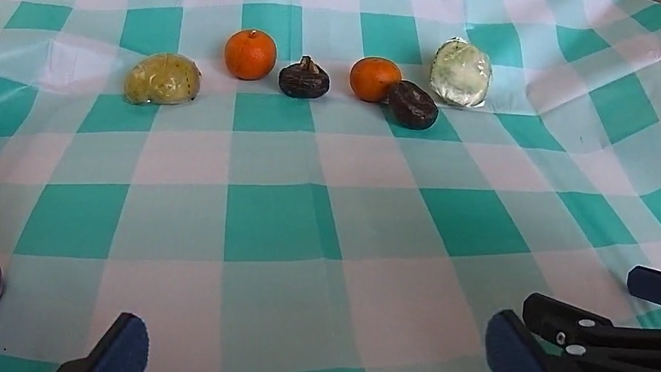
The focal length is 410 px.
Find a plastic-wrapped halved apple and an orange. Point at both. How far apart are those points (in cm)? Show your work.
Plastic-wrapped halved apple: at (458, 67), depth ≈ 33.1 cm
Orange: at (250, 49), depth ≈ 31.4 cm
Offset across the image ≈ 17.7 cm
Depth offset = 33.1 - 31.4 = 1.7 cm
Straight-line distance = sqrt(offset across the image^2 + depth offset^2) = sqrt(17.7^2 + 1.7^2) = 17.8 cm
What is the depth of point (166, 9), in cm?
34.1
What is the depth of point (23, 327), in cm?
14.1
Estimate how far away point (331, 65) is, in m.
0.36
